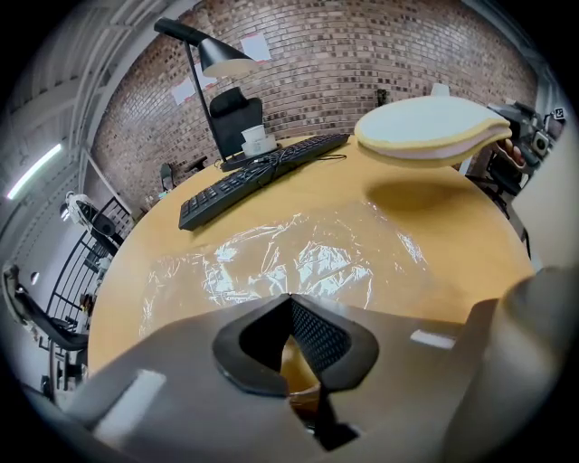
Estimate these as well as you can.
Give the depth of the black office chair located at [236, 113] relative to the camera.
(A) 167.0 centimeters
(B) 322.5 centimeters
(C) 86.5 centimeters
(C)
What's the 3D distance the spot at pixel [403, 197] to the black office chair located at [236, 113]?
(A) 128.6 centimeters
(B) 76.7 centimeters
(A)
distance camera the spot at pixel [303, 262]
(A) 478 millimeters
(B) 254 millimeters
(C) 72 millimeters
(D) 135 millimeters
(D)
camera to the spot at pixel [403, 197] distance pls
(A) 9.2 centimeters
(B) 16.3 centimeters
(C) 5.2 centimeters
(B)
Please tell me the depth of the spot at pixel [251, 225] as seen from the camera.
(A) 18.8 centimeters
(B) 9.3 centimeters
(A)
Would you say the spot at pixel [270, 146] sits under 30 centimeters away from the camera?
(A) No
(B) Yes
(A)
